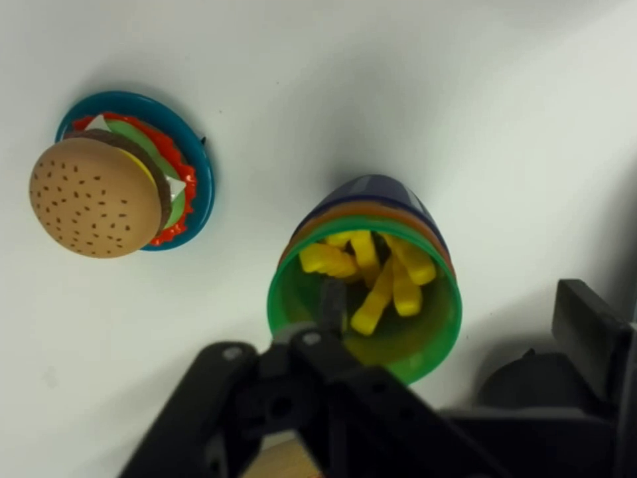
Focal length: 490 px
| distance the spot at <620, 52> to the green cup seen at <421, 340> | 0.178 metres |
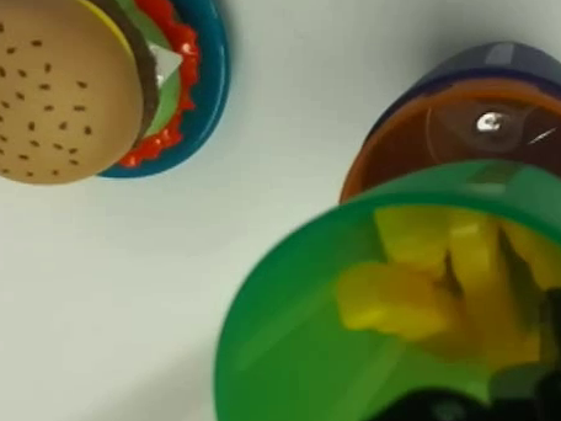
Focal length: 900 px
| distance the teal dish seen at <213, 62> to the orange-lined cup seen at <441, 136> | 0.118 metres |
